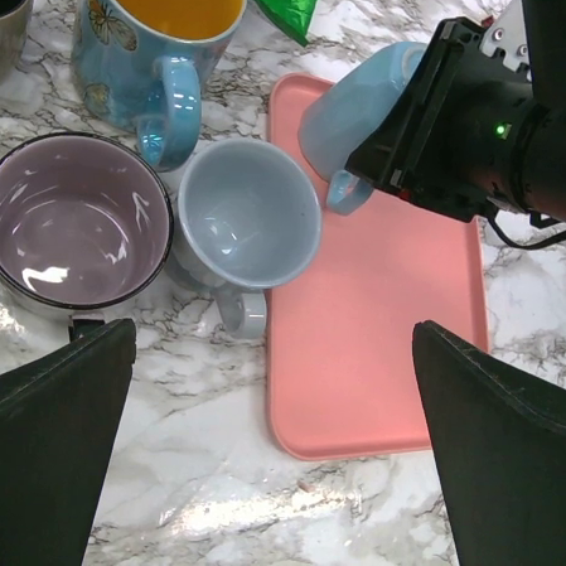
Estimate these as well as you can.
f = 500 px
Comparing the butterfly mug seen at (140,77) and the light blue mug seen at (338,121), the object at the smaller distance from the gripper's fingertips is the butterfly mug.
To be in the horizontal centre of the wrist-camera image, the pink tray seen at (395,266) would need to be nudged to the left.
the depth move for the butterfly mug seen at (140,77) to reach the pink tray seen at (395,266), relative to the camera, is farther
